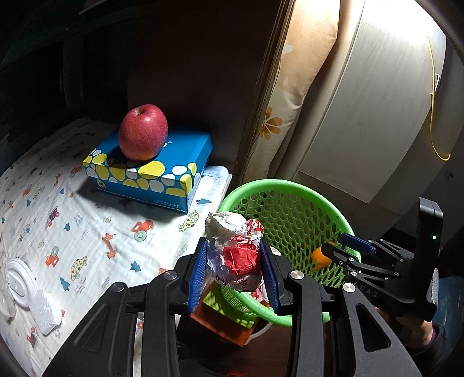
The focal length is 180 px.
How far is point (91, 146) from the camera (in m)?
0.40
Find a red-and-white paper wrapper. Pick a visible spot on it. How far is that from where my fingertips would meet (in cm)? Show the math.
Where the fingertips would meet: at (231, 243), depth ≈ 13.1 cm
Red-and-white paper wrapper: at (234, 240), depth ≈ 11.0 cm
Forward = object depth − fingertip depth = 11.0 − 13.1 = -2.1 cm
Right of the fingertips ≈ 0.2 cm
Down from the fingertips ≈ -0.8 cm
Straight-line distance = √(forward² + right² + down²) = √((-2.1)² + 0.2² + (-0.8)²) = 2.3 cm
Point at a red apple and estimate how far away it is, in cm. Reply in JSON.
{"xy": [142, 135], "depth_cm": 22.3}
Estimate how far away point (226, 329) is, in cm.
40.0
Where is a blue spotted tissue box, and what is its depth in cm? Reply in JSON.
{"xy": [165, 181], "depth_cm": 24.8}
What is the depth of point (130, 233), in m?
0.26
